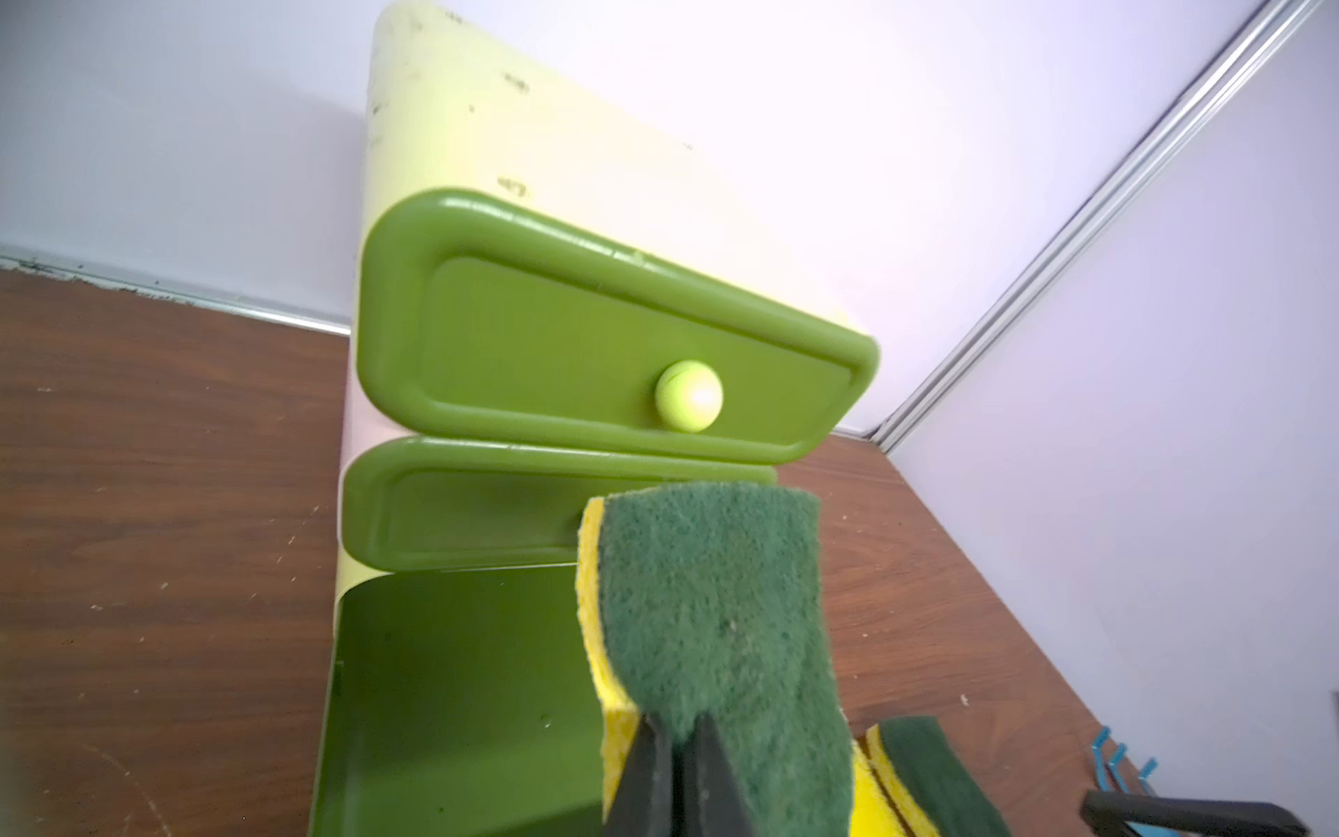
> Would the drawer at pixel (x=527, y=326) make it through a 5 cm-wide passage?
no
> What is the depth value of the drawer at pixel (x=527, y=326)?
Roughly 13.2 cm.
